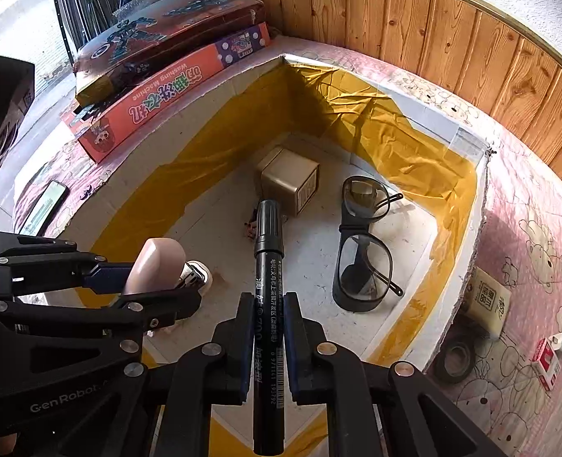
Which is closest to the camera between the spot at pixel (387, 264) and the spot at pixel (202, 57)?
The spot at pixel (387, 264).
In terms of distance to the camera, which is greater: the spot at pixel (265, 273) or the spot at pixel (471, 199)?
The spot at pixel (471, 199).
Camera distance of the spot at pixel (297, 180)? In mm, please.
228 millimetres.
Is the spot at pixel (115, 165) more remote from the camera than the spot at pixel (444, 128)?
Yep.
